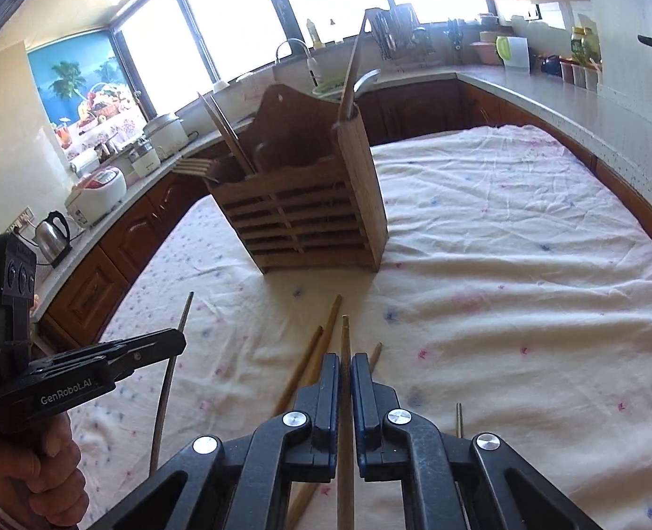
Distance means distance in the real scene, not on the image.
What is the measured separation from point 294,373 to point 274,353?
0.033 meters

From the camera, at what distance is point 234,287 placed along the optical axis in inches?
13.19

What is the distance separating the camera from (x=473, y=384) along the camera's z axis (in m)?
0.162

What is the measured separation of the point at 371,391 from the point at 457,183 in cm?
34.0

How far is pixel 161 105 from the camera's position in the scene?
1.899 m

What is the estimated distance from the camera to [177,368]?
264 millimetres

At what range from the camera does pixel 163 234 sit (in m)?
1.275

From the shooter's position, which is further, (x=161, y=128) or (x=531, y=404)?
(x=161, y=128)

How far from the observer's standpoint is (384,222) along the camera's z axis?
0.981 ft

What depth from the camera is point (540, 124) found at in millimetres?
422

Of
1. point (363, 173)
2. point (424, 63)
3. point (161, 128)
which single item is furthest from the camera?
point (161, 128)

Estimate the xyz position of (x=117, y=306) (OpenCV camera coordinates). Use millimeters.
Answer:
(-870, 152, 967)

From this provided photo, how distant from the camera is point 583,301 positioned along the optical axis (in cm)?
16.4

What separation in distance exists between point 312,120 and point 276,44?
6.396ft

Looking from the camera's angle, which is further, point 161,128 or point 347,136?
point 161,128

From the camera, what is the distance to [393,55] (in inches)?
48.43

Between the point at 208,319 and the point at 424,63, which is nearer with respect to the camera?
the point at 208,319

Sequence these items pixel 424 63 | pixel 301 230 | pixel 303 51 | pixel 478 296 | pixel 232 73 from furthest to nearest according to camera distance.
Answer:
pixel 232 73
pixel 303 51
pixel 424 63
pixel 301 230
pixel 478 296

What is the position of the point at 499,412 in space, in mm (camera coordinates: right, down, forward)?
(108, 91, 140)

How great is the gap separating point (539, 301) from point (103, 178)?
59.83 inches

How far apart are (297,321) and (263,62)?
209.5 centimetres

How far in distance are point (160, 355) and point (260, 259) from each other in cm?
17.8

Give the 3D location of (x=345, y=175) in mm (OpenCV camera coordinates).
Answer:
(14, -69, 216)
